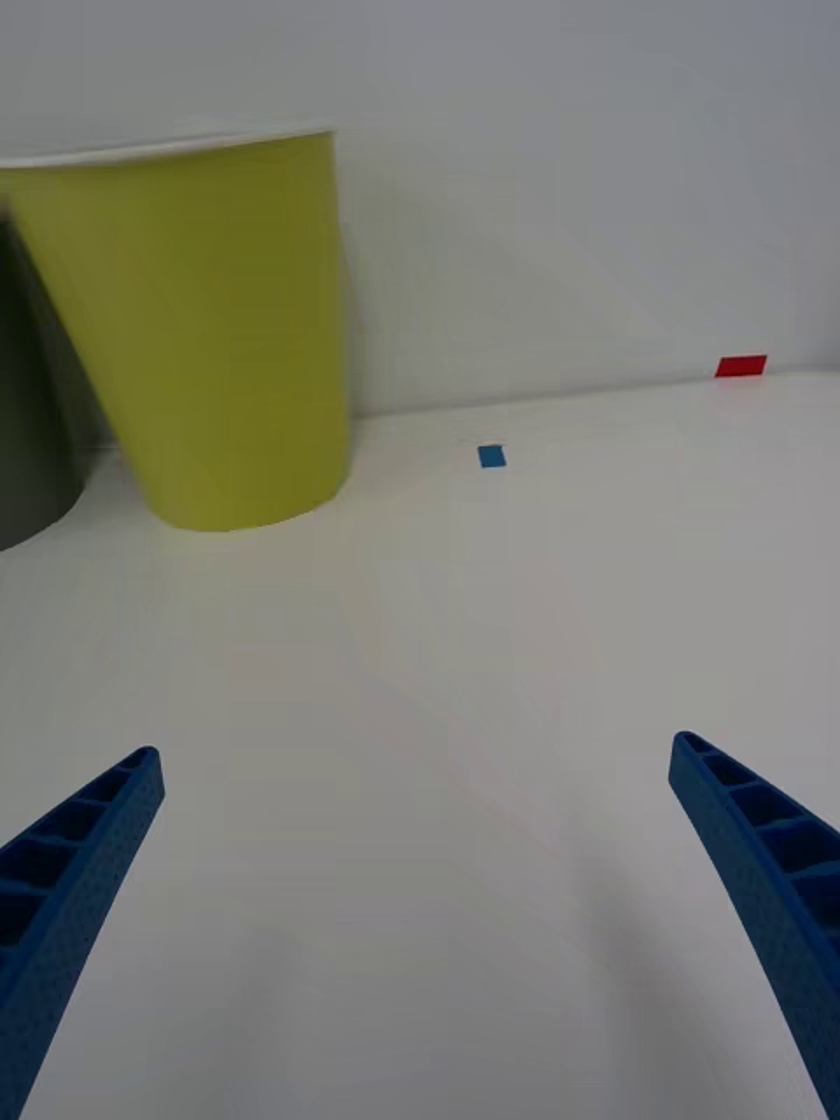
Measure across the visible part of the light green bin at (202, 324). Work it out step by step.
Real span ≈ 23.3 cm
Edges: (164, 147), (203, 531)
Span in the image = √((203 − 164)² + (531 − 147)²) = 386 px
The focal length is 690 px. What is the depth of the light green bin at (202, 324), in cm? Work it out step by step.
Depth = focal length × real span / span in the image = 690 × 23.3 / 386 = 41.7 cm
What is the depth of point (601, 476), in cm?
49.6
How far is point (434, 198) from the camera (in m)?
0.527
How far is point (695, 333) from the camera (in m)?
0.607
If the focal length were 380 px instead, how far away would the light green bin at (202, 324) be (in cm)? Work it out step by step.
Depth = focal length × real span / span in the image = 380 × 23.3 / 386 = 22.9 cm
